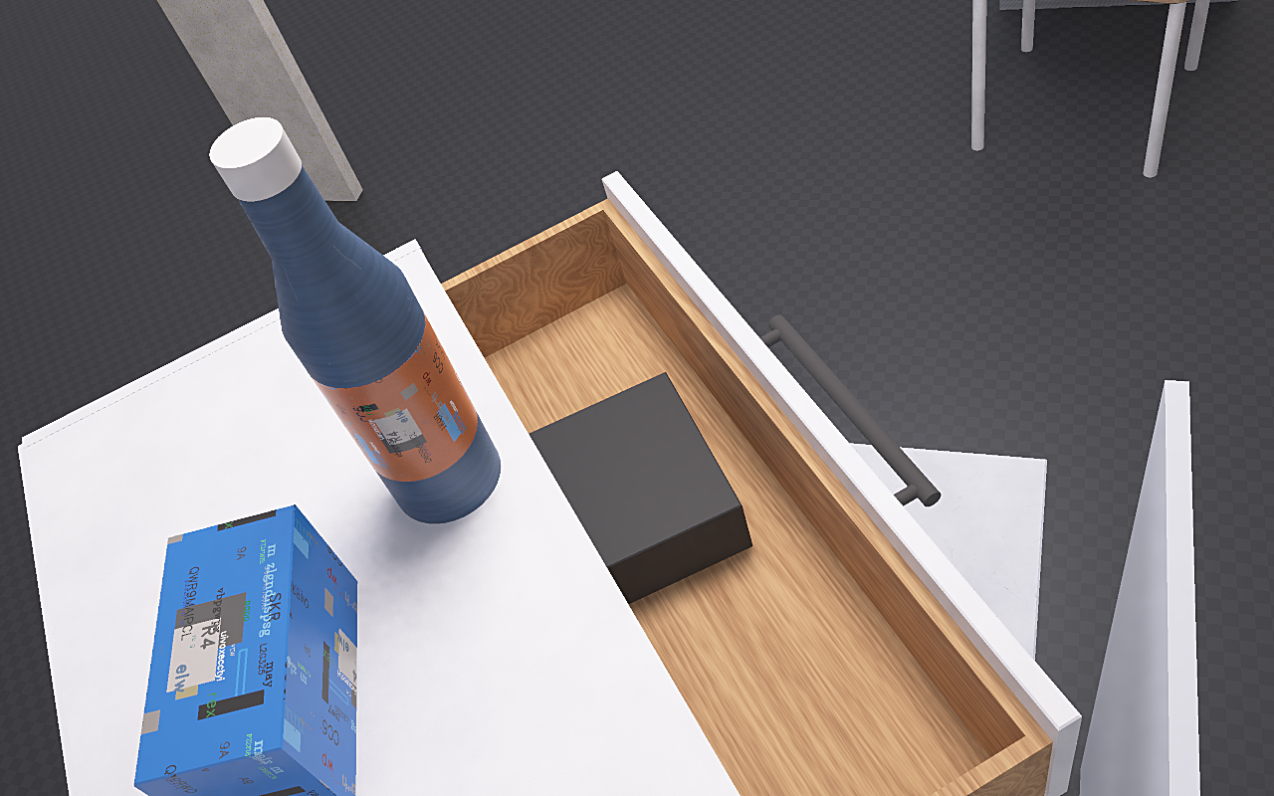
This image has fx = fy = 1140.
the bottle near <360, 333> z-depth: 49 cm.
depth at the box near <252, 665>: 48 cm.
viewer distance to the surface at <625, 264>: 80 cm.
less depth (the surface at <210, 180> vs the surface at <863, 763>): The surface at <863, 763>.
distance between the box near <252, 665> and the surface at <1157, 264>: 226 cm.
